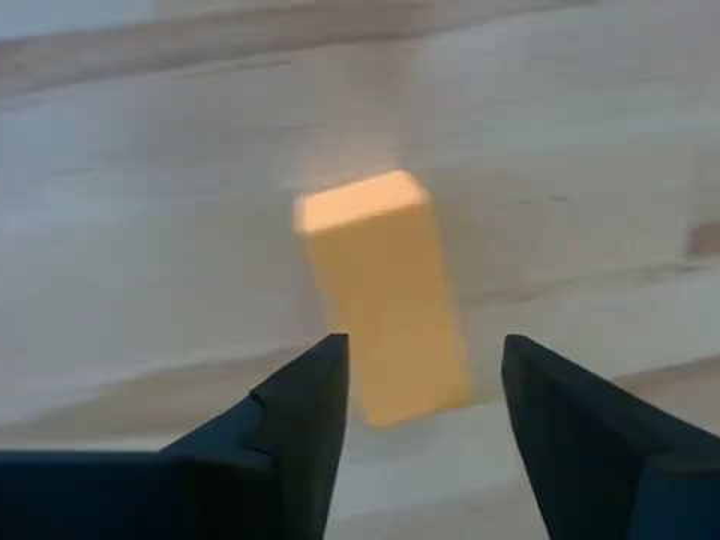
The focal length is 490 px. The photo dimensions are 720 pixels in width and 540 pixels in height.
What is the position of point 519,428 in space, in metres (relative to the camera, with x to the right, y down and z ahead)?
(0.032, 0.032, 0.095)

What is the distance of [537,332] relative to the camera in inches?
6.35

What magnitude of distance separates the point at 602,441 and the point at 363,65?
10.0 centimetres

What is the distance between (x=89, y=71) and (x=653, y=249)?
0.168 m

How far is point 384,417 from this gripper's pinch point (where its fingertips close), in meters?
0.031

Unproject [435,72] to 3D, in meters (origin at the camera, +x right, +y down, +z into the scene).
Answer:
(0.020, -0.051, 0.124)

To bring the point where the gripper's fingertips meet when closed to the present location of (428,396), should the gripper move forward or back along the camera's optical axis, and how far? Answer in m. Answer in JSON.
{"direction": "forward", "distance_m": 0.019}

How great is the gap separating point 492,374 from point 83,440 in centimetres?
13.7

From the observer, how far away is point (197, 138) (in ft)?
0.412

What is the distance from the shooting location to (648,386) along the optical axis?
0.177 meters

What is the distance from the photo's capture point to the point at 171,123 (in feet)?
0.405

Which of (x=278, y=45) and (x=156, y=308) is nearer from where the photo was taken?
(x=278, y=45)

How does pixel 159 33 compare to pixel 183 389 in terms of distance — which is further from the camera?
pixel 183 389

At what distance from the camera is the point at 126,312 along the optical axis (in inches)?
5.65

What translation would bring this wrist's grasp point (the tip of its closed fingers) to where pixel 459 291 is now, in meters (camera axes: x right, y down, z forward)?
(0.015, -0.013, 0.043)

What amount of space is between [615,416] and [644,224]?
0.338ft

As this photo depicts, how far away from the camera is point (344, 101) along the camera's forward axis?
0.410 feet

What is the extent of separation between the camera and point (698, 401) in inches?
7.22

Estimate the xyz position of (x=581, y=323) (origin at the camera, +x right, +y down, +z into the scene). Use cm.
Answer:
(7.6, 1.8, 16.1)

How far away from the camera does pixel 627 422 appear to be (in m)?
0.065

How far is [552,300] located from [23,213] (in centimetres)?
15.4

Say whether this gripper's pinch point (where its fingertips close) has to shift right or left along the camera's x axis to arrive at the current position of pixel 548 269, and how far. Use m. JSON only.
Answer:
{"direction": "right", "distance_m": 0.043}

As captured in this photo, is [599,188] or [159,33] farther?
[599,188]

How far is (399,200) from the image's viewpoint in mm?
110
